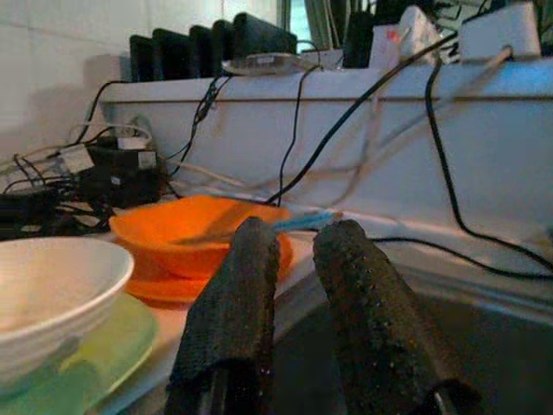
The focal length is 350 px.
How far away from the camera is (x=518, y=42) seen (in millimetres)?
323

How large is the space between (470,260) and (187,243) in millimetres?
331

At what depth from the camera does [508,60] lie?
33.6cm

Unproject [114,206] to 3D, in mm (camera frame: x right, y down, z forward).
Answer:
(-276, 4, 586)

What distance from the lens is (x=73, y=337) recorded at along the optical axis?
0.197 m

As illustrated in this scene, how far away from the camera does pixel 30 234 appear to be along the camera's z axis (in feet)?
1.453

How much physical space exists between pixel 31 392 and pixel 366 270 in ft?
0.750

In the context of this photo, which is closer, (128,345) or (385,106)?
(128,345)

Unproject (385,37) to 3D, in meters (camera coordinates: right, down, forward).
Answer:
(0.146, -0.221, 0.455)

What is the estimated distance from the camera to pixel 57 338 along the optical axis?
7.36 inches

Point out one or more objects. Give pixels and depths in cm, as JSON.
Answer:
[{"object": "orange bowl", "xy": [194, 234], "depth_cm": 43.6}, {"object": "flat pale green plate", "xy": [95, 354], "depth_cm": 23.7}, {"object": "round white bowl", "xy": [47, 290], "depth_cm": 26.4}]

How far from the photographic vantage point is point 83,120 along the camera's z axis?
72.5 centimetres

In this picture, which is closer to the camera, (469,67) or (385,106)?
(469,67)

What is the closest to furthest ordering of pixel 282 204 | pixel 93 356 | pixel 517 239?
1. pixel 93 356
2. pixel 517 239
3. pixel 282 204

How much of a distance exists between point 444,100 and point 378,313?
38.4 centimetres

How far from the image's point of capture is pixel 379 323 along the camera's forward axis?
0.202 feet

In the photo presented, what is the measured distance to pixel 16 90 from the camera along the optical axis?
2.084ft

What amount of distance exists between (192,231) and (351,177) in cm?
22.3
